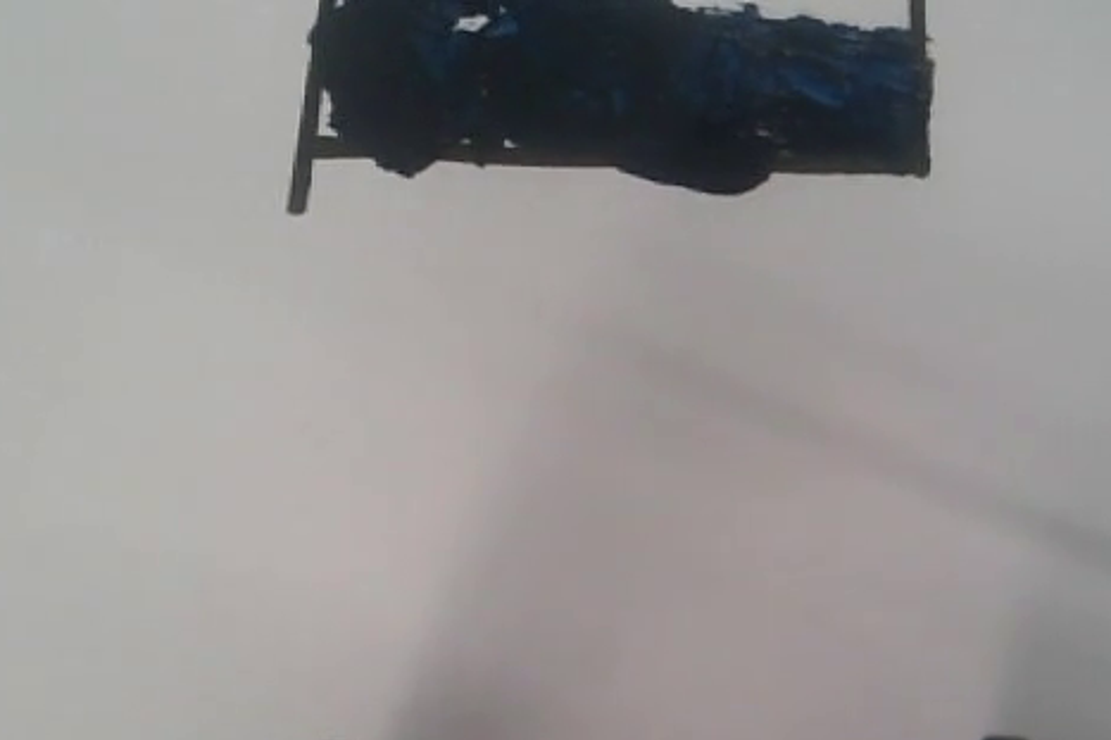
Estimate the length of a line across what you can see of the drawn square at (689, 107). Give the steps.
True size ≈ 8.4 cm
Endpoints: (303, 107), (931, 107)
Size in the image = 931 - 303 = 628 px
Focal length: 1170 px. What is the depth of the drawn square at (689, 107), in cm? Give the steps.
Distance = focal length * true size / size in the image = 1170 * 8.4 / 628 = 15.6 cm
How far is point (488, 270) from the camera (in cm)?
15.1
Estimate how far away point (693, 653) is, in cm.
13.6
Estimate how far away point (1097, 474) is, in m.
0.138
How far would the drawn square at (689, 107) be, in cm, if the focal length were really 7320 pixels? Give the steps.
Distance = focal length * true size / size in the image = 7320 * 8.4 / 628 = 97.9 cm
